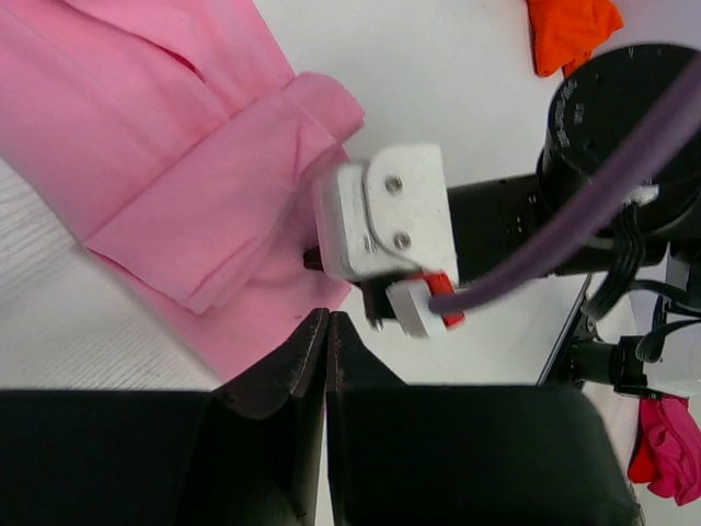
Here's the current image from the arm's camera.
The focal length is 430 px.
* **the orange shirt at x=570, y=26 camera range (inches):** 21.9
* **pixel x=284, y=180 vs pixel x=77, y=252 depth delta (inches):** 1.8
* **pixel x=280, y=230 z-depth (inches):** 10.9
